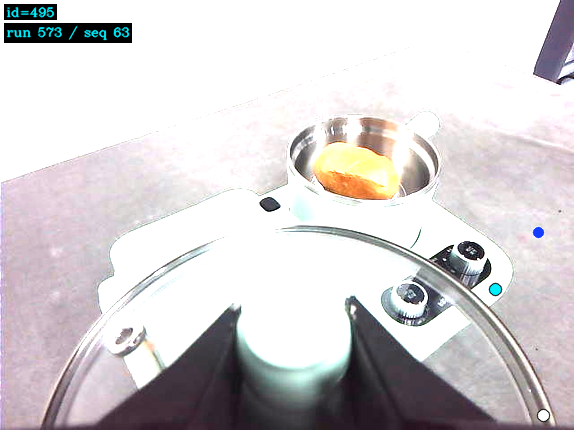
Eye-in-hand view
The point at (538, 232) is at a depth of 53.8 cm.
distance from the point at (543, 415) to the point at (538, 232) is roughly 47.9 cm
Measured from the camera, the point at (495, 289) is 40.3 cm away.
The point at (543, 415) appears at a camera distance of 12.7 cm.
